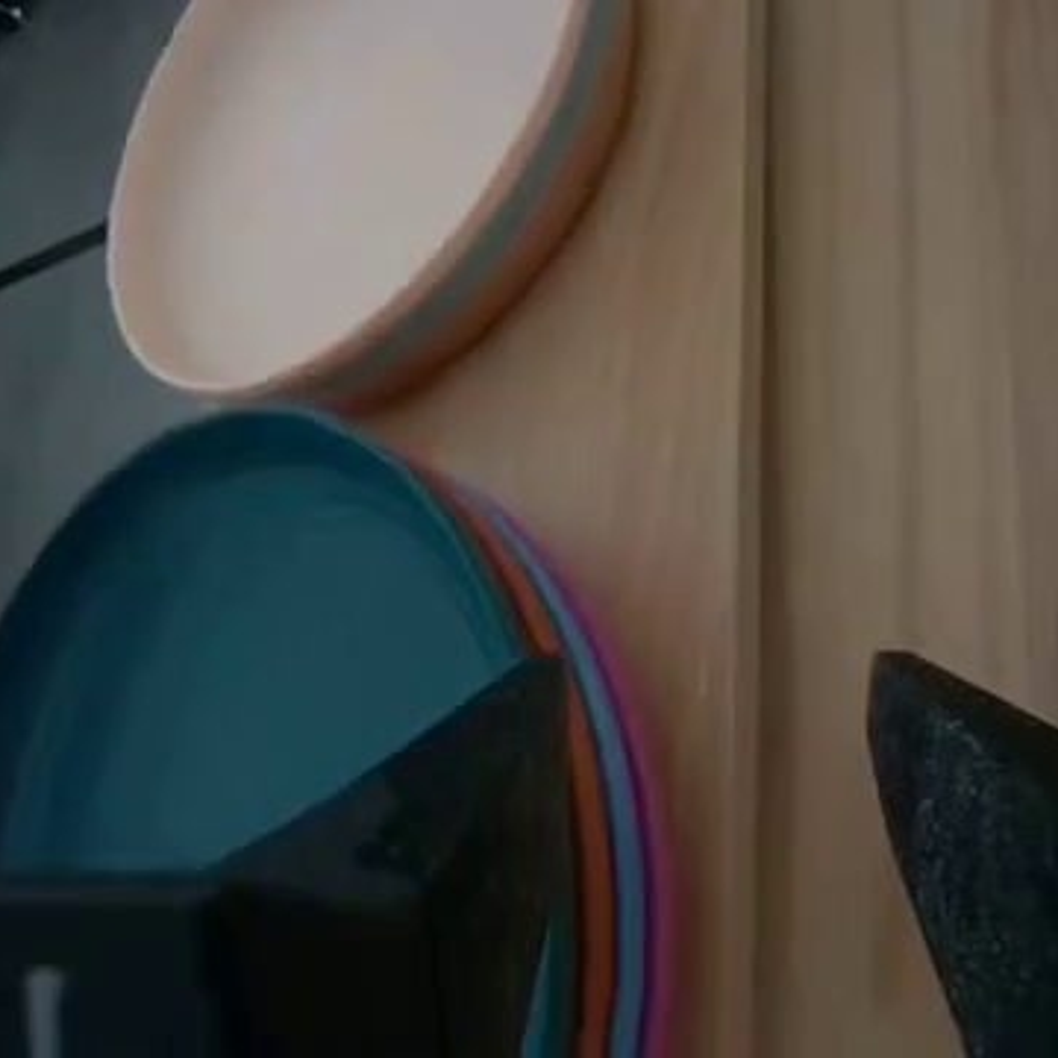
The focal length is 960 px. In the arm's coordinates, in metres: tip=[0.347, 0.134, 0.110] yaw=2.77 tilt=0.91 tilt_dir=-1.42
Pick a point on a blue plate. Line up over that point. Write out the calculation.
Blue plate: pixel (254, 621)
Where the gripper would land: (992, 806)
Gap right in the picture ≈ -0.135 m
Gap up in the picture ≈ 0.041 m
Picture right, in the arm's axes = (cos(yaw), sin(yaw)) = (cos(2.77), sin(2.77)) = (-0.932, 0.363)
Picture up, in the arm's axes = (-sin(yaw), cos(yaw)) = (-0.363, -0.932)
Move = gap right × picture right + gap up × picture up = -0.135 × (-0.932, 0.363) + 0.041 × (-0.363, -0.932) = (0.111, -0.087) m
New position = tip + move = (0.347, 0.134) + (0.111, -0.087) = (0.458, 0.047) m
Distance to move = √(0.111² + (-0.087)²) = 0.141 m
Lined up already (within 0.02 m)? 0.141 ≥ 0.02, so no
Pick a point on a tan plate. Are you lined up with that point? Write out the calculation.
Tan plate: pixel (371, 136)
Where the gripper would land: (992, 806)
Gap right in the picture ≈ -0.138 m
Gap up in the picture ≈ 0.199 m
Picture right, in the arm's axes = (cos(yaw), sin(yaw)) = (cos(2.77), sin(2.77)) = (-0.932, 0.363)
Picture up, in the arm's axes = (-sin(yaw), cos(yaw)) = (-0.363, -0.932)
Move = gap right × picture right + gap up × picture up = -0.138 × (-0.932, 0.363) + 0.199 × (-0.363, -0.932) = (0.056, -0.236) m
New position = tip + move = (0.347, 0.134) + (0.056, -0.236) = (0.403, -0.102) m
Distance to move = √(0.056² + (-0.236)²) = 0.243 m
Lined up (within 0.02 m)? 0.243 ≥ 0.02, so no
